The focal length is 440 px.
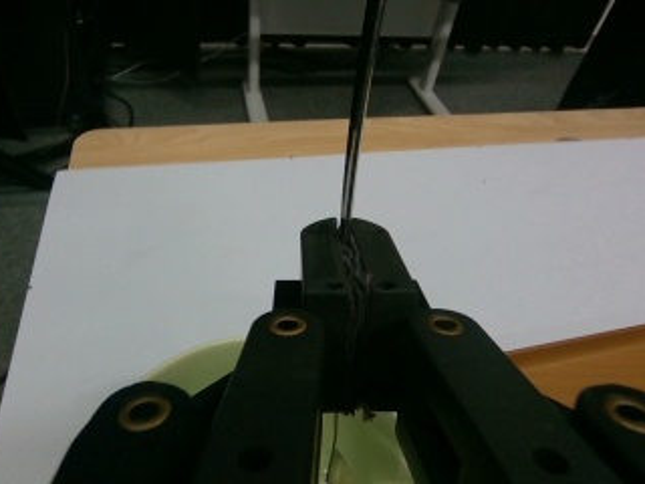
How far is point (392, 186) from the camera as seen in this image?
391 mm

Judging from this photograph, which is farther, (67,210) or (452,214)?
(452,214)

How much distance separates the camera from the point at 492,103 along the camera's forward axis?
192.2 centimetres

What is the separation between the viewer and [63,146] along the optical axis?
4.173 feet

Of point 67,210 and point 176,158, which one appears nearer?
point 67,210

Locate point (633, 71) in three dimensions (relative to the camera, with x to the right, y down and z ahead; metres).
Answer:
(0.858, -0.471, 1.246)

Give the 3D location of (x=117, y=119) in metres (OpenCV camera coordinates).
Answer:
(-0.717, -0.427, 1.491)

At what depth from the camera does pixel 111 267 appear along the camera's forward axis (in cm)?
28.7

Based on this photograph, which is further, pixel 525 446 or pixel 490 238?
pixel 490 238

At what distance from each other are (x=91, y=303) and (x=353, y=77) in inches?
73.14

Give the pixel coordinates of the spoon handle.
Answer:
[361,111]

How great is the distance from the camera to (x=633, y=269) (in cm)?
35.4

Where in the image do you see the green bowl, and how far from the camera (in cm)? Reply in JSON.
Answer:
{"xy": [194, 368], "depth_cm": 17.9}

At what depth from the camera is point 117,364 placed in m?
0.240

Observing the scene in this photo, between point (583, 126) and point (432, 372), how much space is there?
60.8 centimetres

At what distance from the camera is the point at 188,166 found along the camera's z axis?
0.374m

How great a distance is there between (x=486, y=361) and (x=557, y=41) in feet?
9.478

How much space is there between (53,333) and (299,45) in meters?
2.048

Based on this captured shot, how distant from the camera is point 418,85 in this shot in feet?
6.252
